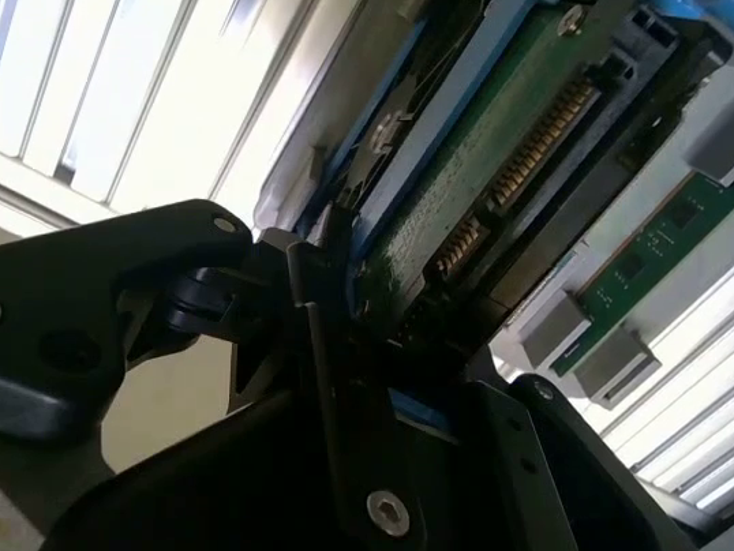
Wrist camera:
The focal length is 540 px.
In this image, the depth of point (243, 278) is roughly 0.107 metres.
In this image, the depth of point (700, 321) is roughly 0.279 metres.
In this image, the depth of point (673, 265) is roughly 0.226 metres.
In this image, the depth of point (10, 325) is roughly 0.067 metres.
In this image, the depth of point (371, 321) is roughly 0.118 metres.
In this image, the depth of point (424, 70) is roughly 0.156 metres.
